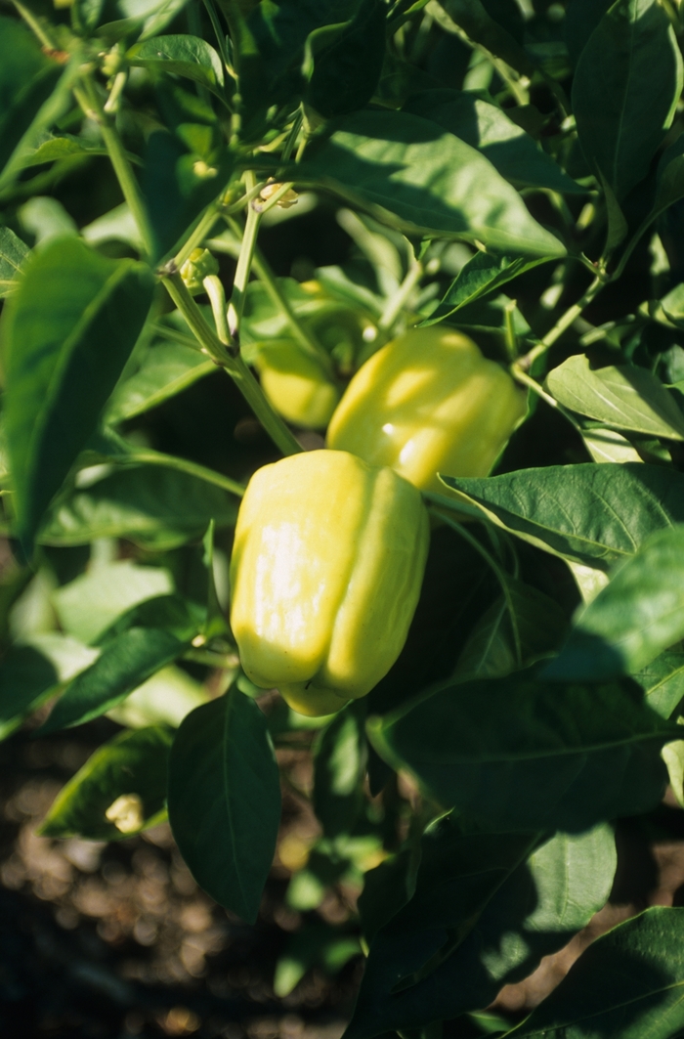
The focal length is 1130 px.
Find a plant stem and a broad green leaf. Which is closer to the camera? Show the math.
Plant stem: pixel (231, 365), depth ~ 42.2 cm
Broad green leaf: pixel (530, 749), depth ~ 36.3 cm
Compare the depths: 36.3 < 42.2
Closer to the camera: broad green leaf
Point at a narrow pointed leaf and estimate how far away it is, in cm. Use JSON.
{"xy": [227, 800], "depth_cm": 44.4}
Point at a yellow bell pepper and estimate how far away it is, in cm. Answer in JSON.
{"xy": [326, 577], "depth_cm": 40.8}
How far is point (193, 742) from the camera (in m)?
0.46
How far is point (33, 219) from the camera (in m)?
0.60
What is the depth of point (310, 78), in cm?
36.1
